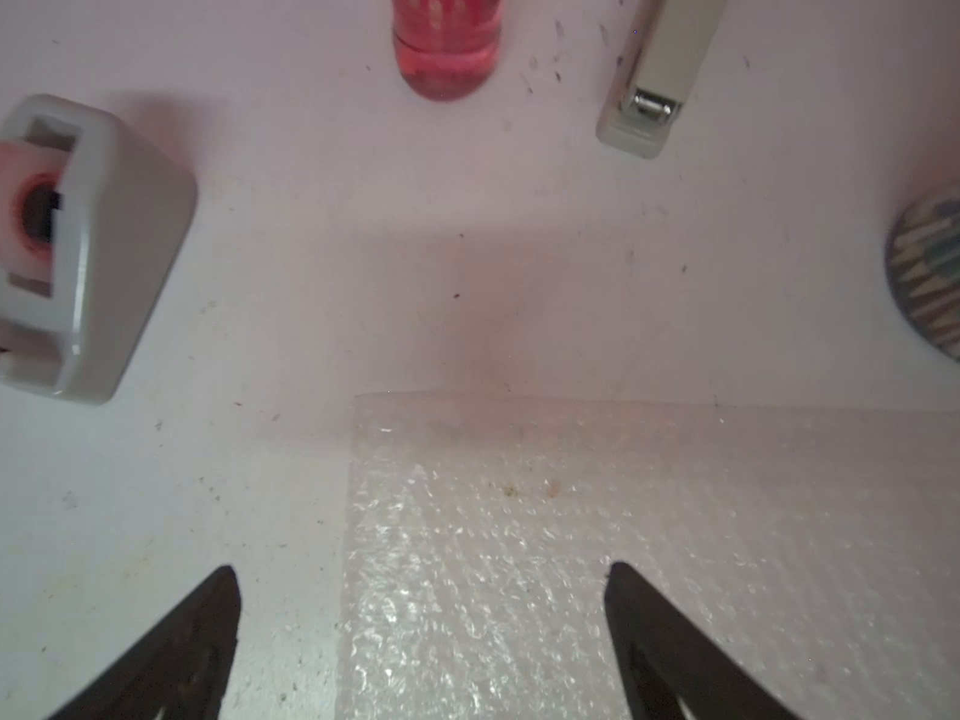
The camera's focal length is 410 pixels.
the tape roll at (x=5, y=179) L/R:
left
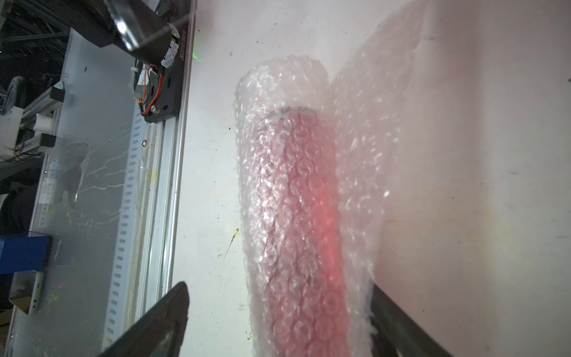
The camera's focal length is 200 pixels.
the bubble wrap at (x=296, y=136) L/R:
right
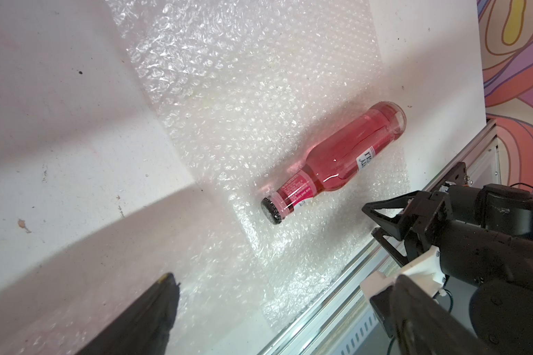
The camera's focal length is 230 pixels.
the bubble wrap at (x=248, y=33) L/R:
left
